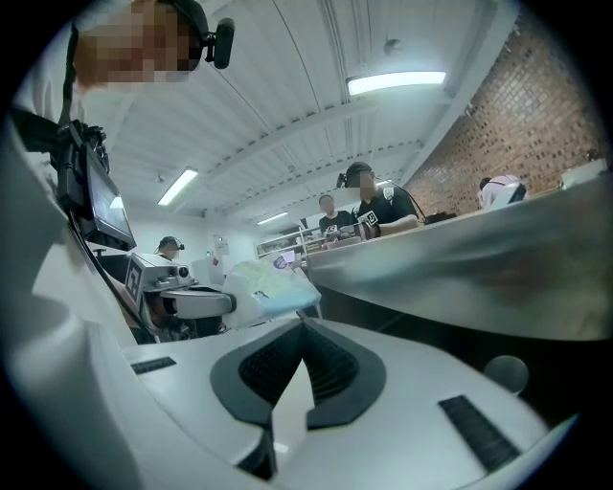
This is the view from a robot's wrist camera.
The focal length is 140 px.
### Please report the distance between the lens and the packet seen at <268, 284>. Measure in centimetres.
Around 18.2cm

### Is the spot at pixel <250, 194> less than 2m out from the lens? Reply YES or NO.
NO

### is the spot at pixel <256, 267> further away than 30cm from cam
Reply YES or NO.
NO

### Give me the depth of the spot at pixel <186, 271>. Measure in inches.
Around 7.8in

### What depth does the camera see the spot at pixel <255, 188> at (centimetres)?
Around 350.5cm

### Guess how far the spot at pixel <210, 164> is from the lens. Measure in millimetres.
Around 2208mm

